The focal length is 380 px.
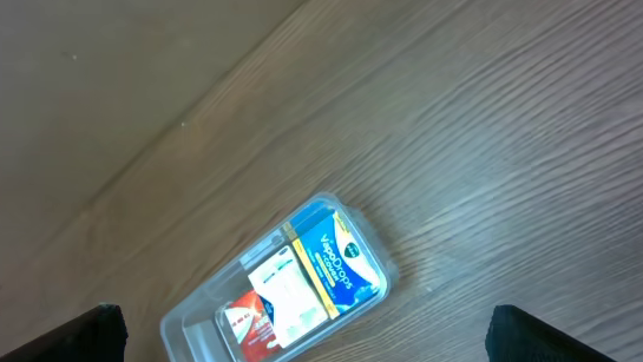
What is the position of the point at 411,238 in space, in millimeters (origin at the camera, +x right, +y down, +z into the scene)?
(110, 72, 479)

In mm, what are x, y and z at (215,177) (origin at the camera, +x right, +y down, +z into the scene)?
(-177, -6, 627)

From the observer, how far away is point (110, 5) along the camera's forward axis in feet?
1.49

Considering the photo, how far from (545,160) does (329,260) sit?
0.876 feet

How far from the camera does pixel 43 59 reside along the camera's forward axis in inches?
18.47

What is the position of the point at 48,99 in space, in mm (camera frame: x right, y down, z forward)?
(-389, -116, 523)

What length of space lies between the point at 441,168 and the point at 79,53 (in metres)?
0.49

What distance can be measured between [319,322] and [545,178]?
30.6 centimetres

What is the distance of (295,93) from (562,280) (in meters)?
0.41

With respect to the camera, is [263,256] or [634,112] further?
[263,256]

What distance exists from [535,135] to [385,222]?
196mm

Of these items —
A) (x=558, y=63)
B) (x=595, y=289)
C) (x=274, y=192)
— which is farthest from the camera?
(x=274, y=192)

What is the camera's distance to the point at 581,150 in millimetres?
414

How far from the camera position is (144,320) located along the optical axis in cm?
66.1

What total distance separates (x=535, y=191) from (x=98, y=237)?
2.487 feet

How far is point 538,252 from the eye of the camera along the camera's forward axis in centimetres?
41.9

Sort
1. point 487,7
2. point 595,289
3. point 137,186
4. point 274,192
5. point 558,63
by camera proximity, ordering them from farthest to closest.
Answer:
point 137,186 → point 274,192 → point 487,7 → point 558,63 → point 595,289

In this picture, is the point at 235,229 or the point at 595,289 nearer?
the point at 595,289

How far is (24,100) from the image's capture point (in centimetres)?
50.5

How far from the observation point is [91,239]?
2.466 ft

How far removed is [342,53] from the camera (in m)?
0.55

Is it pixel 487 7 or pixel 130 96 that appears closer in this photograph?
pixel 487 7

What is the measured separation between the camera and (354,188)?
0.52 m
